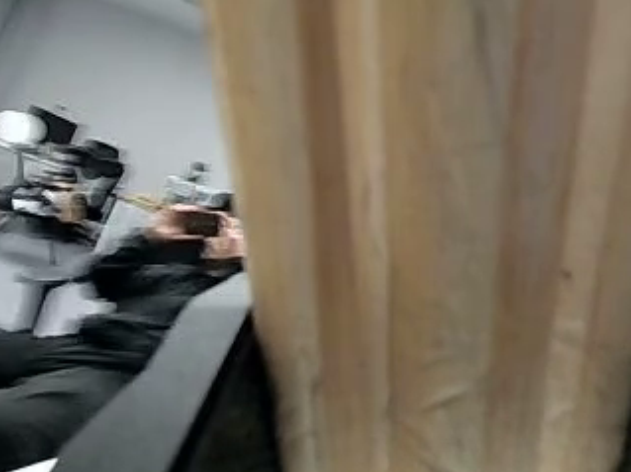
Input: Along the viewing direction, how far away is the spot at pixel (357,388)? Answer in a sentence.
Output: That's 7.0 cm.
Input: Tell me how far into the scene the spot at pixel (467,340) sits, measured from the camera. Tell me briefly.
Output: Estimated at 6.5 cm.
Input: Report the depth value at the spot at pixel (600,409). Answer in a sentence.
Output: The depth is 6.6 cm.
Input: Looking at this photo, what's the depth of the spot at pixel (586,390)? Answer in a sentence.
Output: I'd estimate 6.5 cm.
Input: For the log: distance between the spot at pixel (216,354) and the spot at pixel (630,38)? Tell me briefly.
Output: Just about 5.4 cm.
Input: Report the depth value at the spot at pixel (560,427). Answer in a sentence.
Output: I'd say 6.8 cm.
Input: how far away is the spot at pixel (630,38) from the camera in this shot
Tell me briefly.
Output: Close to 5.1 cm.
